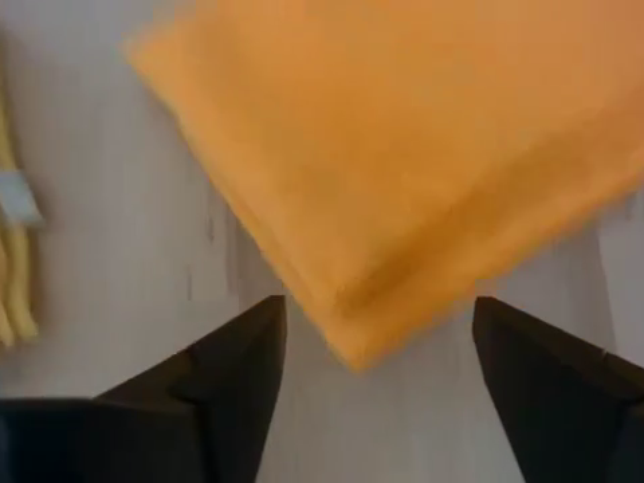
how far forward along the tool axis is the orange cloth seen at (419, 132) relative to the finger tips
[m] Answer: About 0.061 m, forward only.
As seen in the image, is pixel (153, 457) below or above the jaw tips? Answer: In the image, pixel (153, 457) is below the jaw tips.
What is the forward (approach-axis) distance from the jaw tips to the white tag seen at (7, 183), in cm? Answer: Roughly 6.4 cm ahead of the tips.
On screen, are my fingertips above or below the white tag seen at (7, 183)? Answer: In the image, the fingertips are below the white tag seen at (7, 183).
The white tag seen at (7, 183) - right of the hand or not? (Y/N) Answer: N
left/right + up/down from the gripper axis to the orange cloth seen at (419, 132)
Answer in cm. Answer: You'd move 1.4 cm to the right and 4.1 cm up.
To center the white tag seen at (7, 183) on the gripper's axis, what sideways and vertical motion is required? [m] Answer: The sideways and vertical offset from the gripper's axis to the white tag seen at (7, 183) is 0.140 m to the left and 0.022 m up.
